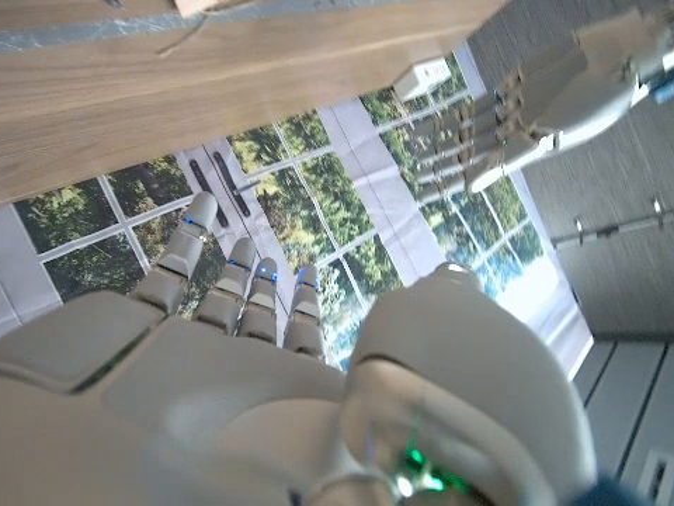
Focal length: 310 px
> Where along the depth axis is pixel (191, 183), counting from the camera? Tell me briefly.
20.4 inches from the camera.
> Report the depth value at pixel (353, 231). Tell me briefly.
About 27.0 inches from the camera.
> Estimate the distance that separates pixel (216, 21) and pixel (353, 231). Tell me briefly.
Around 17.2 inches, point to point.
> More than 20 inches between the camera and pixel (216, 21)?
no
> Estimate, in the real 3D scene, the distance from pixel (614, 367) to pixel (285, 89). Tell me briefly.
That's roughly 89.5 inches.
